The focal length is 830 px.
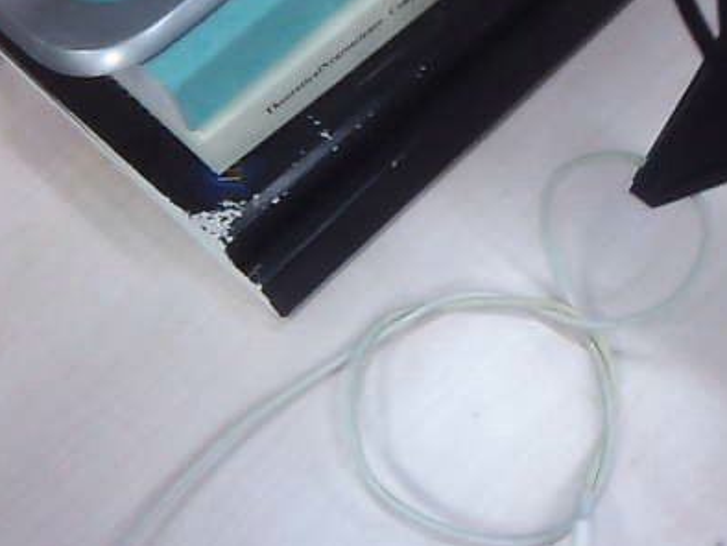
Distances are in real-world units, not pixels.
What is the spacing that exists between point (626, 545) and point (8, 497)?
0.736ft

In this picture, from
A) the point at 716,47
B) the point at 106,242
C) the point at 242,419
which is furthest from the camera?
the point at 106,242

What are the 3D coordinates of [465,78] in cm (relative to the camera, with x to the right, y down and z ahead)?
(4.2, -8.1, 34.4)

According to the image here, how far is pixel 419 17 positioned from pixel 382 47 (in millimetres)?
20

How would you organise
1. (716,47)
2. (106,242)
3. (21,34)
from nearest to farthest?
(716,47), (21,34), (106,242)

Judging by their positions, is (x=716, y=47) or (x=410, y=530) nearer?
(x=716, y=47)

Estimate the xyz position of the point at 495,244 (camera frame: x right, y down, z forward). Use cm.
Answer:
(5.4, -1.2, 33.9)

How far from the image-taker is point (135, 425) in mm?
334

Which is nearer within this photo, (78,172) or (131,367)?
(131,367)

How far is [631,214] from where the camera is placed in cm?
33.3

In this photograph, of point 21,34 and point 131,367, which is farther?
point 131,367

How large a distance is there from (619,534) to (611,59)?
207mm

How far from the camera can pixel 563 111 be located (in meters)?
0.361

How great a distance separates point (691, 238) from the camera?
32.3 centimetres

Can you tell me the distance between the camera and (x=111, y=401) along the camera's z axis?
34.0 centimetres

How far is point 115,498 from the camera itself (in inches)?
12.70

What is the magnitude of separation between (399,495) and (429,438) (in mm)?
23

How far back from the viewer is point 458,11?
338mm

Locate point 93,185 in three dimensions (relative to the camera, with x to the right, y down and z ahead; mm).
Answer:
(-118, -39, 388)

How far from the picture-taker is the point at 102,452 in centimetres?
33.2

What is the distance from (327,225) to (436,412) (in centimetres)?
8.2

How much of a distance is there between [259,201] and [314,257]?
0.033 meters

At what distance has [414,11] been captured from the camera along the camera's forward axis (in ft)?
1.091
